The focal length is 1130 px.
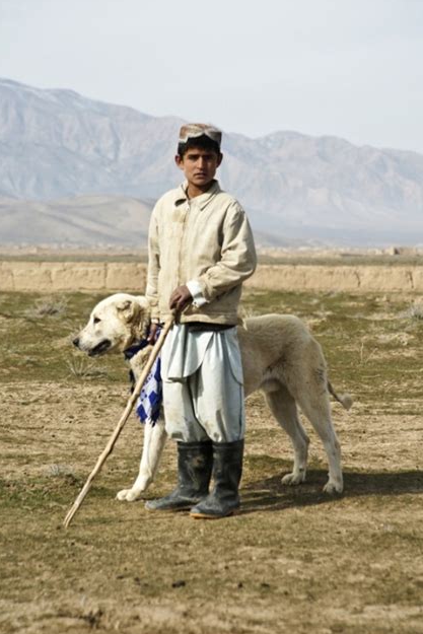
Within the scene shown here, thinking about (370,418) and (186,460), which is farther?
(370,418)

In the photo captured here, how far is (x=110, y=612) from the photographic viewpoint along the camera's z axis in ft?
15.8

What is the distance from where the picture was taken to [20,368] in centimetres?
1460

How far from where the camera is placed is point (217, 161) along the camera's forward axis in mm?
6561

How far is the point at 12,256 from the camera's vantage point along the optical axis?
65.2m

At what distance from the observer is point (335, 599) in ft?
16.5

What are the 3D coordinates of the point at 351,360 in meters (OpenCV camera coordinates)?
(1.96, 0.61, 15.71)

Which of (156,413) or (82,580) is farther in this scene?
(156,413)

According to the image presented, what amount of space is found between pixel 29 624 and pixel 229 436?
6.79 ft

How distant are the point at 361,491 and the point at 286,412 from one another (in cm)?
77

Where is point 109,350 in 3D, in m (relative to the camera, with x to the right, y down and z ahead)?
(-0.64, 0.21, 7.07)

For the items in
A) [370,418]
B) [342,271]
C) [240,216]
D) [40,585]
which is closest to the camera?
[40,585]

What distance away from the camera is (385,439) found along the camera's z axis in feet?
31.9

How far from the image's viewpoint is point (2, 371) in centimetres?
1432

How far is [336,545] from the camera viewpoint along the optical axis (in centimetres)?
595

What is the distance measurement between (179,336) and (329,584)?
1.84 metres

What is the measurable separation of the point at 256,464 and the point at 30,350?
28.8 feet

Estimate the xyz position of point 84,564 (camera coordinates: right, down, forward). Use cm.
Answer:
(-63, 123, 561)

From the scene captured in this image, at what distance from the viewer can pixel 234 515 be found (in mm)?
6668

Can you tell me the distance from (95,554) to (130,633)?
1.25 metres

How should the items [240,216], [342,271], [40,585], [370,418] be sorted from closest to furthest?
[40,585] → [240,216] → [370,418] → [342,271]

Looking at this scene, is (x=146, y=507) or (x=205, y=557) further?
(x=146, y=507)

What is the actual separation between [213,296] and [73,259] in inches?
2054
